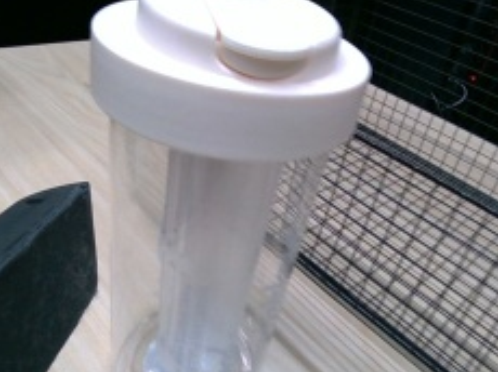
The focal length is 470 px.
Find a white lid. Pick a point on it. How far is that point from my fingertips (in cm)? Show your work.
Where the fingertips would meet: at (304, 200), depth ~ 11.2 cm
White lid: at (228, 72), depth ~ 11.5 cm
Forward = object depth - fingertip depth = 11.5 - 11.2 = 0.3 cm
Right of the fingertips ~ -1.8 cm
Down from the fingertips ~ -3.1 cm
Total distance = sqrt(forward**2 + right**2 + down**2) = sqrt(0.3**2 + (-1.8)**2 + (-3.1)**2) = 3.6 cm
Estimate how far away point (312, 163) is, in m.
0.144
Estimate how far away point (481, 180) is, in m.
0.460
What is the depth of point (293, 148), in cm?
12.4
